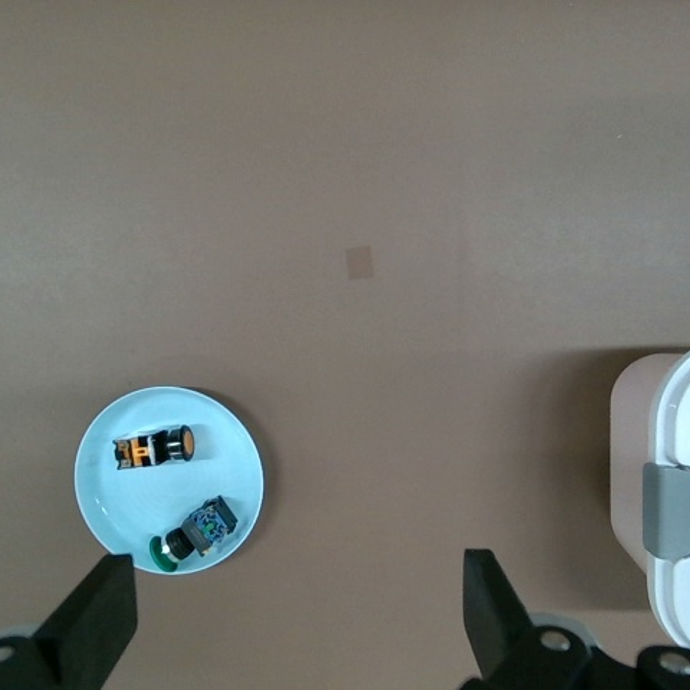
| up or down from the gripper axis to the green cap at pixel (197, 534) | down |
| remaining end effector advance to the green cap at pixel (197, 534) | 35 cm |
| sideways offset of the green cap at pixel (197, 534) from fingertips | left by 12 cm |
